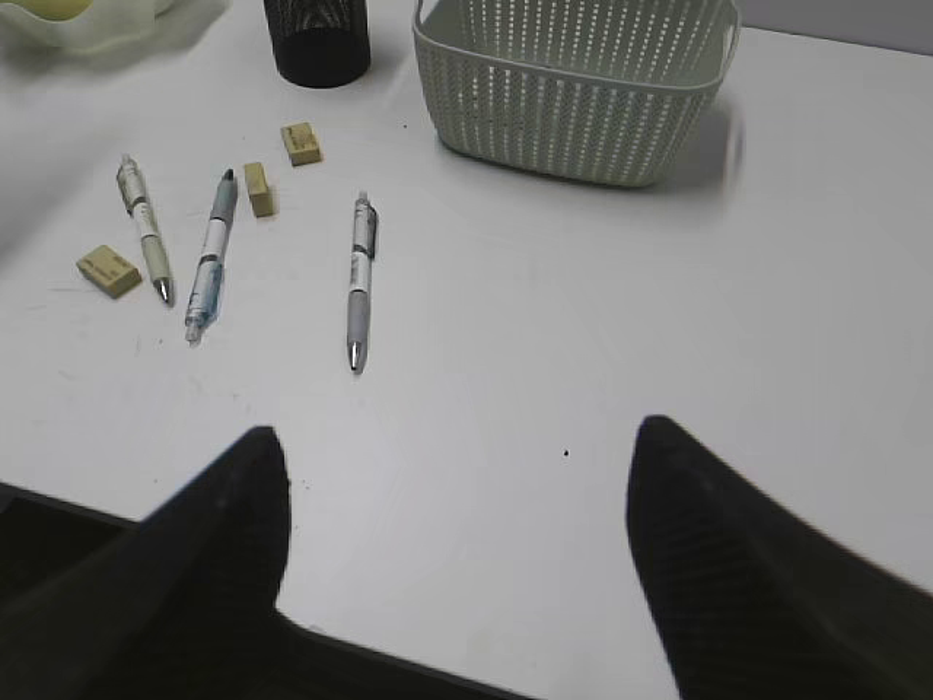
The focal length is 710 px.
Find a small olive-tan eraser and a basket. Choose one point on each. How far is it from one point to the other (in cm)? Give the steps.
Small olive-tan eraser: at (102, 266), depth ~ 43.3 cm
Basket: at (591, 91), depth ~ 43.5 cm
Offset across the image ~ 31.3 cm
Depth offset = 43.5 - 43.3 = 0.2 cm
Straight-line distance = sqrt(offset across the image**2 + depth offset**2) = sqrt(31.3**2 + 0.2**2) = 31.3 cm
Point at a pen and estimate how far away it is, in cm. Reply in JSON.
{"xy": [206, 292], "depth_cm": 43.2}
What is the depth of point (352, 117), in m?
0.55
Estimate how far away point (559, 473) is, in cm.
36.4
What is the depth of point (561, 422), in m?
0.38
